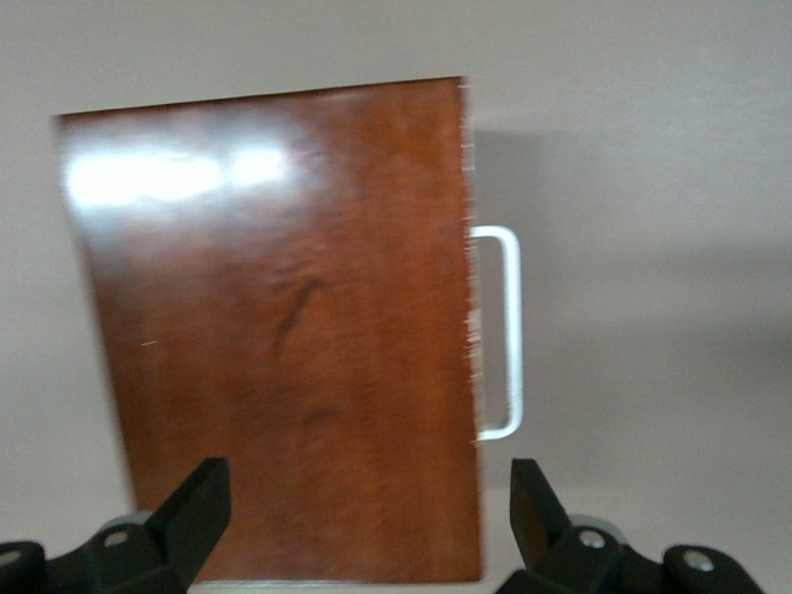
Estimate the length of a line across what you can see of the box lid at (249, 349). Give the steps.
Physical span ~ 25.5 cm
Edges: (107, 363), (478, 327)
Span in pixels = sqrt((478 - 107)**2 + (363 - 327)**2) = 373 px
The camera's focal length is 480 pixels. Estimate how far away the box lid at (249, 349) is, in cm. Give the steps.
Depth = focal length * physical span / span in pixels = 480 * 25.5 / 373 = 32.8 cm
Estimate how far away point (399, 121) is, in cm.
28.3
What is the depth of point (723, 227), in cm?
48.5
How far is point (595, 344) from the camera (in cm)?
51.9
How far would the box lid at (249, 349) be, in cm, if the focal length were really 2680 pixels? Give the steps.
Depth = focal length * physical span / span in pixels = 2680 * 25.5 / 373 = 183.2 cm
